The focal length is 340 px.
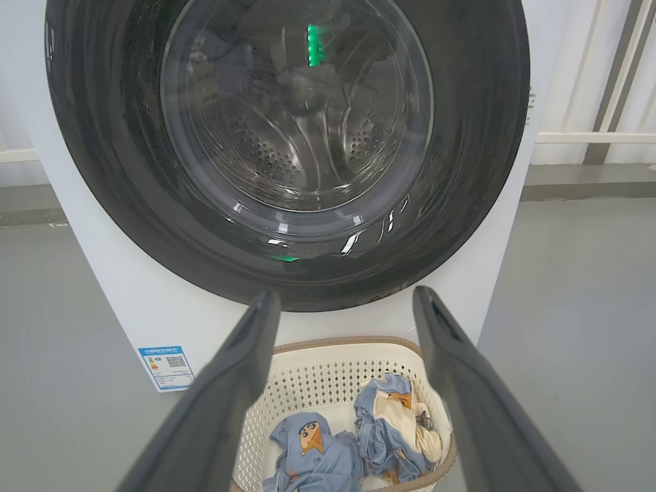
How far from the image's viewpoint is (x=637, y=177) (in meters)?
1.206

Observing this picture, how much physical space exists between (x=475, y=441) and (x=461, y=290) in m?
0.494

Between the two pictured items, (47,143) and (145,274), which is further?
(145,274)

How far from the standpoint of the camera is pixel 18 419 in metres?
0.604

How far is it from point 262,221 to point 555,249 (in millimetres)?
893

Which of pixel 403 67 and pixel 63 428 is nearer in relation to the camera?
pixel 403 67

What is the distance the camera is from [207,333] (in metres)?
0.531

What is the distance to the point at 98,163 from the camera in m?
0.358

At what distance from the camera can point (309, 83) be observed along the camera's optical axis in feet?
1.252

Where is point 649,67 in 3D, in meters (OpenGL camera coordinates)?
(1.173, 0.653, -1.079)

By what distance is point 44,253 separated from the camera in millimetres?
1072

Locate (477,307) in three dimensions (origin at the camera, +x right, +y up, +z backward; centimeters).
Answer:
(24.9, -10.3, -54.7)

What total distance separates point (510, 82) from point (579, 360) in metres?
0.580

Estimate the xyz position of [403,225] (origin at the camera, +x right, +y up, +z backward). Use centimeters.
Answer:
(9.5, 2.5, -41.9)

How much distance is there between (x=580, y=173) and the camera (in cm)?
126.0

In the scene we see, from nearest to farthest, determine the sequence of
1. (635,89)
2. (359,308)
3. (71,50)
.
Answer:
(71,50) → (359,308) → (635,89)

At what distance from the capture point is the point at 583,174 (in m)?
1.248

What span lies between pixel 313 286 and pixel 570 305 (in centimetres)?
65.5

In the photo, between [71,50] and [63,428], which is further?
[63,428]

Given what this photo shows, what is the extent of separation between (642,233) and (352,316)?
1.066m

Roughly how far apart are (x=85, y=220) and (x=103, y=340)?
1.460 feet

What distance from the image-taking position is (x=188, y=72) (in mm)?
351

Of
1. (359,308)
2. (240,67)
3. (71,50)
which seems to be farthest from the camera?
(359,308)
